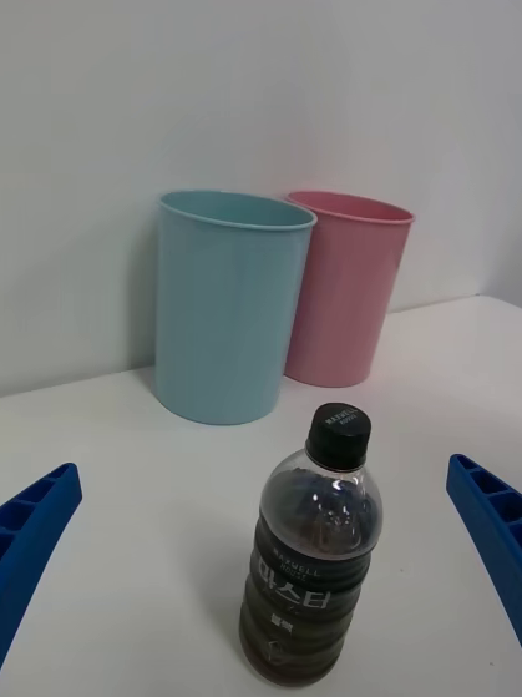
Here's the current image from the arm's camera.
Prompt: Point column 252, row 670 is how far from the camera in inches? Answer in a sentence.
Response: Relative to the camera, point column 252, row 670 sits at a depth of 12.3 inches.

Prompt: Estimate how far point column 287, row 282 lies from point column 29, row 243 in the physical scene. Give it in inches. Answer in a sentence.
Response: A straight line from point column 29, row 243 to point column 287, row 282 would be 10.2 inches long.

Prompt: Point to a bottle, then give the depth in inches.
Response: column 312, row 551, 9.9 inches

